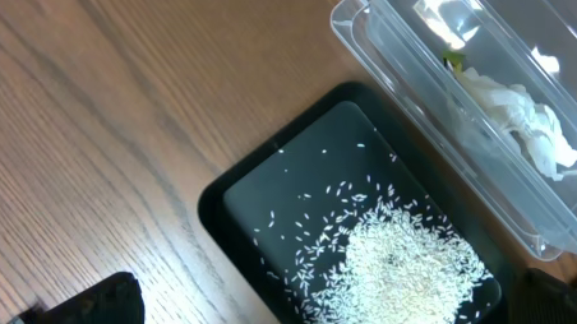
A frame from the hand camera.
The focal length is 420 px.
From the wrist camera, does the black tray at (344, 143) show up left or right of the gripper?
right

Tell me the along-axis distance from the gripper's tips to the black tray at (344, 143). Measure in cm. Leave out the unit.
29.0

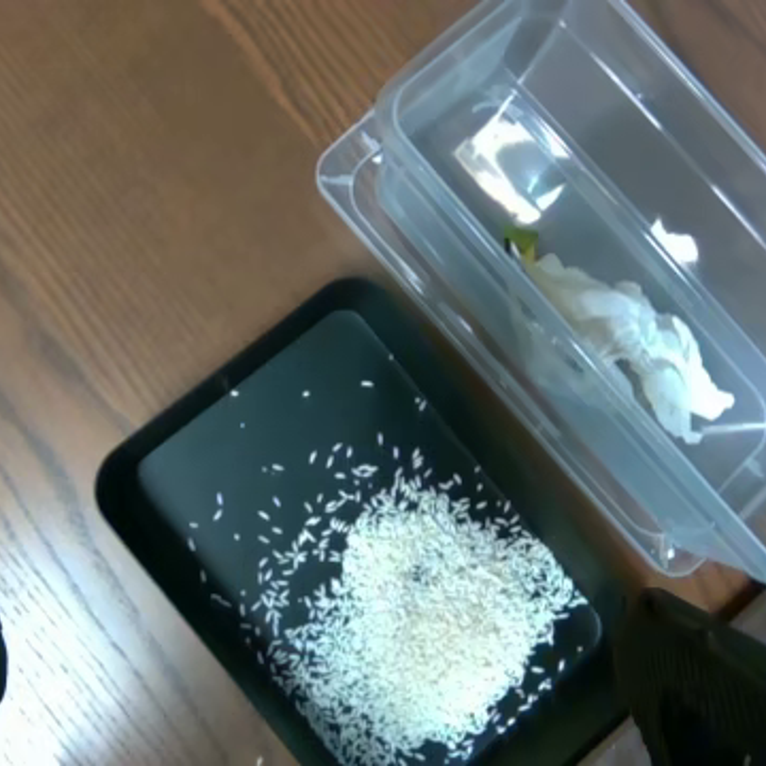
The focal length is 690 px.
From the wrist camera, does the black tray at (339, 379) show up left or right of the gripper?
right

Tell me the along-axis distance from the gripper's tips to the black tray at (339, 379). Measure in cm. Leave out the unit.
29.0

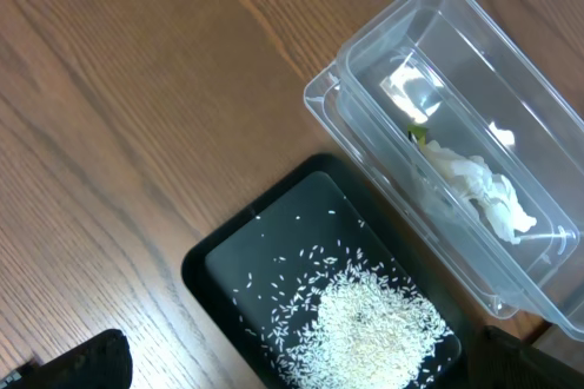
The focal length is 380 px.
From the wrist camera, does the white tissue at (480, 186) show up left or right of the gripper?
right

Tell me the along-axis distance from the gripper's tips to the white tissue at (480, 186). Measure in cm. Leave out the unit.
26.3

